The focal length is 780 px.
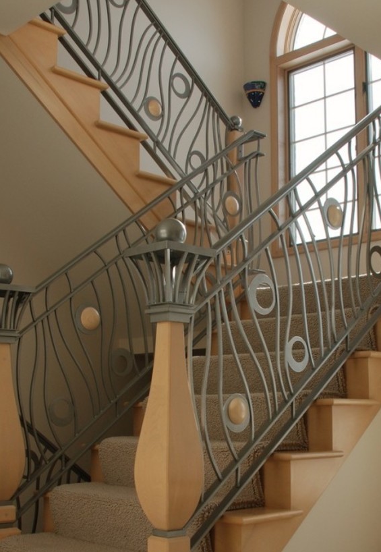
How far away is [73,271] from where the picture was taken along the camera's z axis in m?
5.19

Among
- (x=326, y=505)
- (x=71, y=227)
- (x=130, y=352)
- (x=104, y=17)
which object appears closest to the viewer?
(x=326, y=505)

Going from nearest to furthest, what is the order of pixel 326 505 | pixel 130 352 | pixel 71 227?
pixel 326 505
pixel 130 352
pixel 71 227

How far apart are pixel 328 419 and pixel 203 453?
0.55 meters

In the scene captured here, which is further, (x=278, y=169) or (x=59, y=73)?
(x=278, y=169)

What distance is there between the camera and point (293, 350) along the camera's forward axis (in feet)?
12.8

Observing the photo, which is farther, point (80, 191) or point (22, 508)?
point (80, 191)

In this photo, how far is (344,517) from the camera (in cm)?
327

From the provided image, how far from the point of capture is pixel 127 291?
5.18 meters

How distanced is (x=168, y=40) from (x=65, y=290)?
1.81 meters

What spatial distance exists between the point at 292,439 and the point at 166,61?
164 inches

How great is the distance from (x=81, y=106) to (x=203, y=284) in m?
1.26

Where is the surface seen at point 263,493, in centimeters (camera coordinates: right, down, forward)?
(29, 86, 307)

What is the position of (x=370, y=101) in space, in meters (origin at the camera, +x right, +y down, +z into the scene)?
(1.46, -1.41, 6.36)

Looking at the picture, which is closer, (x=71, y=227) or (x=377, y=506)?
(x=377, y=506)

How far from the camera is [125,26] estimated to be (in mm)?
6250

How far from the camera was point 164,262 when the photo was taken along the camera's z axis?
101 inches

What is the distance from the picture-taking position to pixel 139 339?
5231 millimetres

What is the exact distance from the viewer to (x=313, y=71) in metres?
6.88

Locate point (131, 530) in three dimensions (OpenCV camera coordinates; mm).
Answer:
(-235, 1009, 3057)

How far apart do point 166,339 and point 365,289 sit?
69.4 inches

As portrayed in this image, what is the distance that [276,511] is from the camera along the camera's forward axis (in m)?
2.92

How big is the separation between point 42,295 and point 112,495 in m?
2.44
